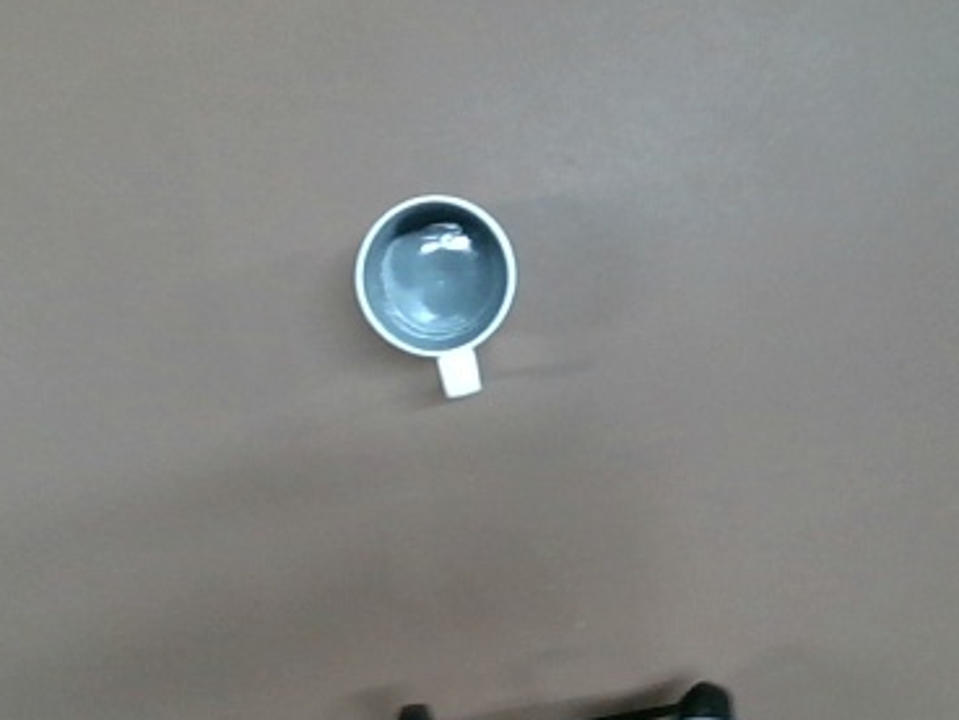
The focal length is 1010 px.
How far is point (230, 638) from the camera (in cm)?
65.2
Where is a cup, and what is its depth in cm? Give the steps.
Location: (432, 263)
Endpoints: (393, 342), (498, 227)
Size in pixels = √((498 − 393)² + (342 − 227)²) = 156 px
Physical size ≈ 8.8 cm
Depth = focal length × physical size ÷ size in pixels = 1010 × 8.8 ÷ 156 = 57.0 cm
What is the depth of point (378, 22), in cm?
59.2
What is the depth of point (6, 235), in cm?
61.9
